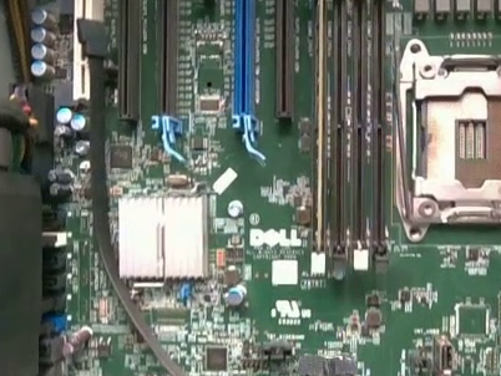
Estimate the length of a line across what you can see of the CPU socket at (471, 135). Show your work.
Actual size ~ 8.5 cm
Opposite edges: (471, 55), (471, 223)
Apparent size = 223 - 55 = 168 px
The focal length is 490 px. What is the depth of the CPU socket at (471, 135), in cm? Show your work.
Distance = focal length * actual size / apparent size = 490 * 8.5 / 168 = 24.8 cm
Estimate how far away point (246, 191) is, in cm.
25.7
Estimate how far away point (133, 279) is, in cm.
25.7
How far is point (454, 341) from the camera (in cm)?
25.2
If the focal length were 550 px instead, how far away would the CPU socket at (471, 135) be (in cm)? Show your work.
Distance = focal length * actual size / apparent size = 550 * 8.5 / 168 = 27.8 cm
